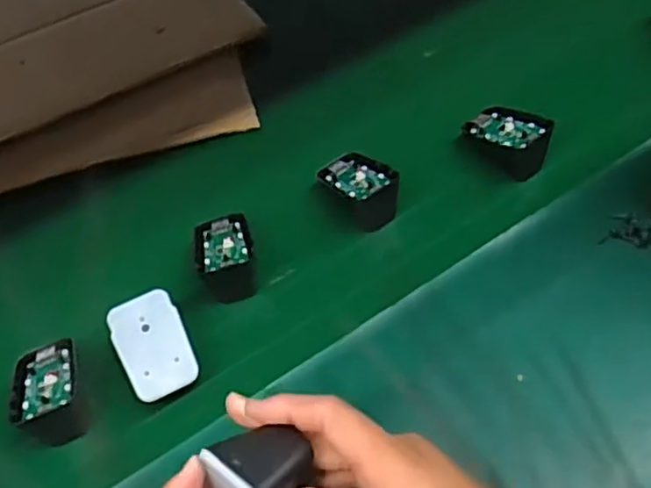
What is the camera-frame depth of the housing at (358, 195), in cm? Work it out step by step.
Edge pixels: (336, 158), (392, 220)
Physical size across the line of sight ≈ 6.6 cm
Size in pixels = √((392 − 336)² + (220 − 158)²) = 84 px
Focal length ≈ 650 px
Depth = focal length × physical size ÷ size in pixels = 650 × 6.6 ÷ 84 = 51.1 cm
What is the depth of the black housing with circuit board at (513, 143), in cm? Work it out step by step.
Edge pixels: (461, 127), (546, 153)
Physical size across the line of sight ≈ 7.3 cm
Size in pixels = √((546 − 461)² + (153 − 127)²) = 89 px
Depth = focal length × physical size ÷ size in pixels = 650 × 7.3 ÷ 89 = 53.3 cm
